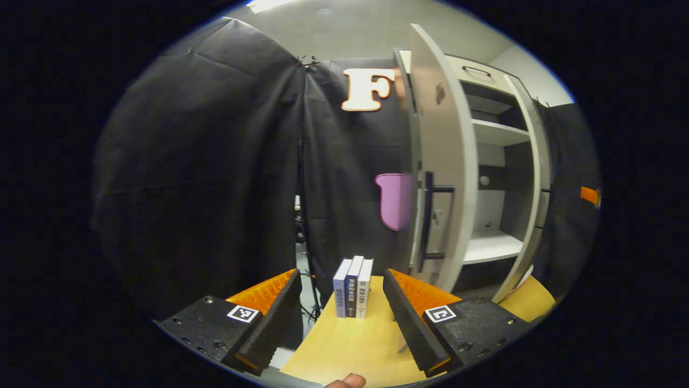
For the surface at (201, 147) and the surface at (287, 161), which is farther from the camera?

surface at (287, 161)

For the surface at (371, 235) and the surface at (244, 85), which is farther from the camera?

surface at (371, 235)

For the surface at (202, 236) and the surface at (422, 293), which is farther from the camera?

surface at (202, 236)

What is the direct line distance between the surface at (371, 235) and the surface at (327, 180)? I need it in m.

0.363

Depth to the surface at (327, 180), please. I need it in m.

0.783

